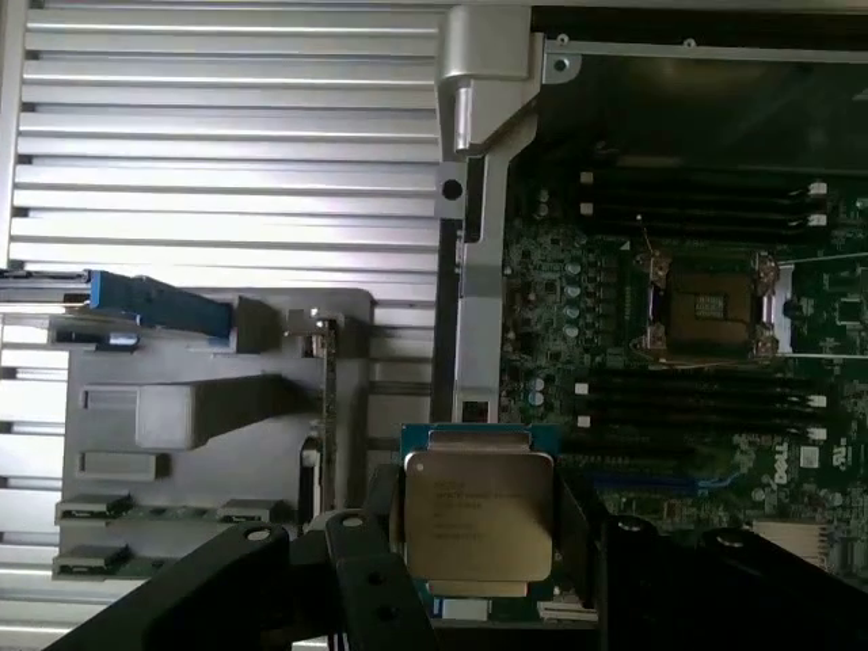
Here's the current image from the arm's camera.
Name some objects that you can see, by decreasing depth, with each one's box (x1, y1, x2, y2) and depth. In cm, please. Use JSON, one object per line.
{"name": "black memory slot", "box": [561, 168, 826, 201], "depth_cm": 35.5}
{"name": "black memory slot", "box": [575, 205, 823, 241], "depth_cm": 35.4}
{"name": "black memory slot", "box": [575, 186, 829, 216], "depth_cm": 35.4}
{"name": "CPU socket", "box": [632, 250, 778, 363], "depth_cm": 35.2}
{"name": "green computer motherboard", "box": [500, 170, 868, 589], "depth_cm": 35.0}
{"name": "black memory slot", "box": [576, 369, 829, 395], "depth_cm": 34.9}
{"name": "black memory slot", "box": [583, 410, 808, 438], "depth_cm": 34.8}
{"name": "black memory slot", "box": [587, 381, 825, 407], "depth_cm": 34.8}
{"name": "black memory slot", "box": [578, 397, 827, 426], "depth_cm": 34.8}
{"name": "black memory slot", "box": [579, 393, 827, 423], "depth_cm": 34.1}
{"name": "blue RAM module holder", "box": [88, 270, 233, 339], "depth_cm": 24.9}
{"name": "gray metal bracket", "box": [435, 161, 471, 221], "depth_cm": 22.7}
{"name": "gray metal bracket", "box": [542, 35, 582, 85], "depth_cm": 21.4}
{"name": "gray metal bracket", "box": [437, 5, 544, 161], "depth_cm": 21.1}
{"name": "gray metal bracket", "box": [453, 115, 536, 422], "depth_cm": 20.6}

